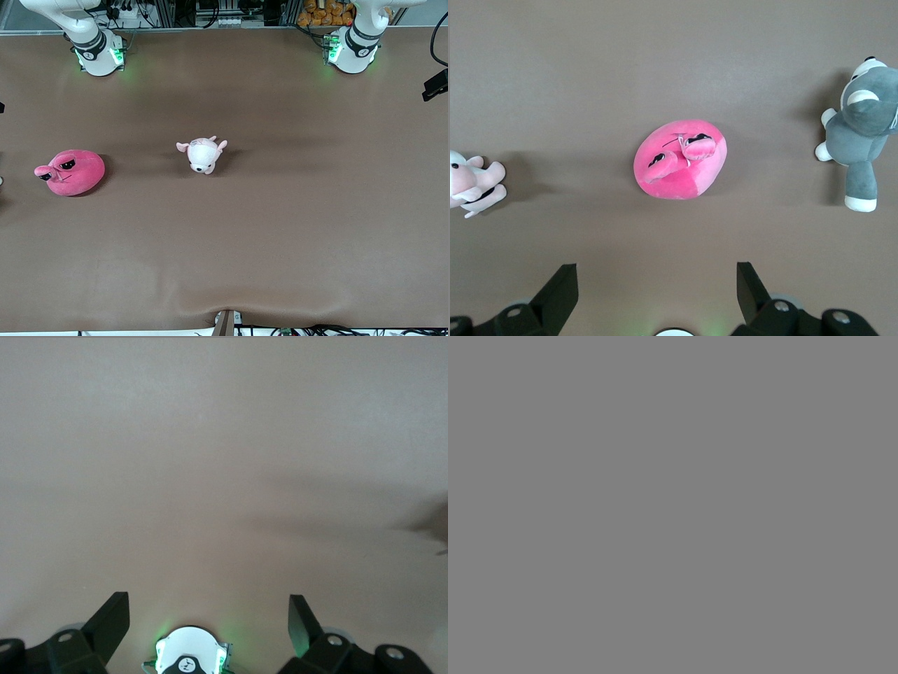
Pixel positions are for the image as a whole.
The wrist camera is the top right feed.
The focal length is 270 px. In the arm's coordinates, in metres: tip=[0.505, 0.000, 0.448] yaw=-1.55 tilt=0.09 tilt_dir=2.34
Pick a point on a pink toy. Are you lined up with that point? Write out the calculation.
Pink toy: pixel (680, 166)
Where the gripper would land: (679, 171)
Gap right in the image ≈ 0.001 m
Gap up in the image ≈ 0.011 m
Image right, in the arm's axes = (cos(yaw), sin(yaw)) = (cos(-1.55), sin(-1.55)) = (0.021, -1.000)
Image up, in the arm's axes = (-sin(yaw), cos(yaw)) = (1.000, 0.021)
Move = gap right × image right + gap up × image up = 0.001 × (0.021, -1.000) + 0.011 × (1.000, 0.021) = (0.011, -0.001) m
Goal = tip + move = (0.505, 0.000) + (0.011, -0.001) = (0.516, -0.001) m
Distance to move = √(0.011² + (-0.001)²) = 0.011 m
Lined up (within 0.02 m)? 0.011 < 0.02, so yes
